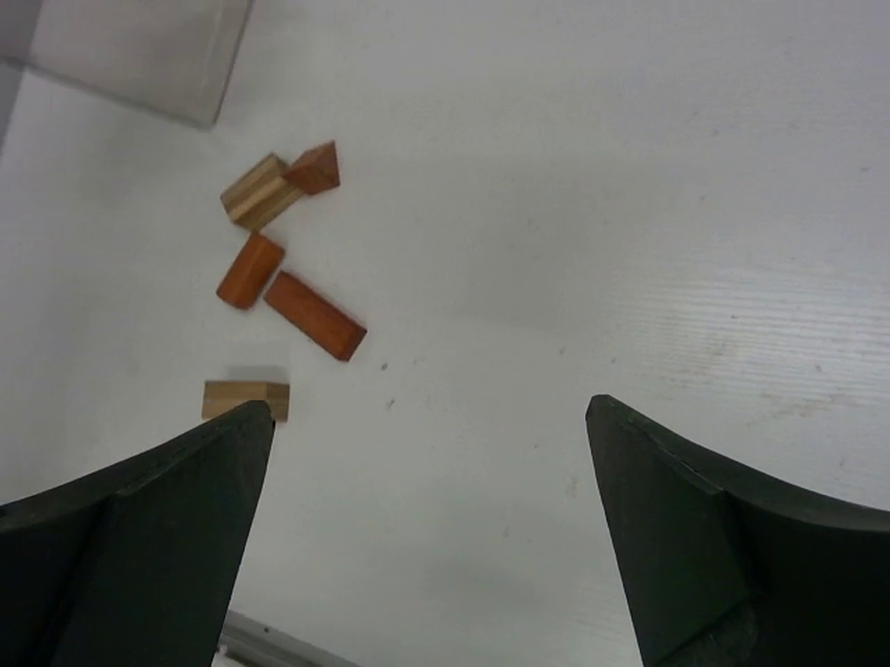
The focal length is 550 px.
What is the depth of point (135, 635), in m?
0.085
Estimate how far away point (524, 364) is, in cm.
36.8
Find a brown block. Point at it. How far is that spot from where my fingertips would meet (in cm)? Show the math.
Where the fingertips would meet: pixel (428, 408), depth ≈ 14.9 cm
Brown block: pixel (292, 298), depth ≈ 42.5 cm
Ahead = object depth − fingertip depth = 42.5 − 14.9 = 27.6 cm
Right of the fingertips ≈ -11.5 cm
Down from the fingertips ≈ -5.0 cm
Distance = √(ahead² + right² + down²) = √(27.6² + (-11.5)² + (-5.0)²) = 30.3 cm
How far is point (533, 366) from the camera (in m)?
0.366
